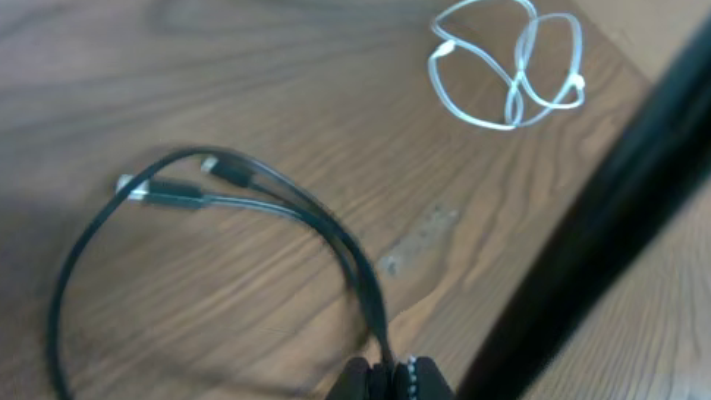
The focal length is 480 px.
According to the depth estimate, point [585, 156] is 18.0 inches from the camera.
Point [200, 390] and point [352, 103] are 8.8 inches apart.
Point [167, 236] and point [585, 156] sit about 15.4 inches from each other.
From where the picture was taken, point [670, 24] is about 23.0 inches away.
